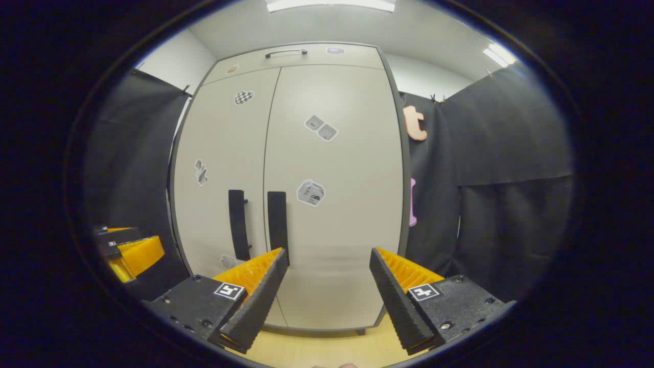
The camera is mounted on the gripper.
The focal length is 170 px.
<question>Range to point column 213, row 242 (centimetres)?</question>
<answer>31.0 centimetres</answer>
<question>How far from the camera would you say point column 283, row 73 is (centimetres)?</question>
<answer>28.6 centimetres</answer>
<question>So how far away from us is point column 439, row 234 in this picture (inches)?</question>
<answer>27.5 inches</answer>
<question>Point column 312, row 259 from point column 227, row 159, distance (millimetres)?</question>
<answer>289 millimetres</answer>
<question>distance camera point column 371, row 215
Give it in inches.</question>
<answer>10.8 inches</answer>
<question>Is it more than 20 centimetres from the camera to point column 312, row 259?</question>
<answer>Yes</answer>
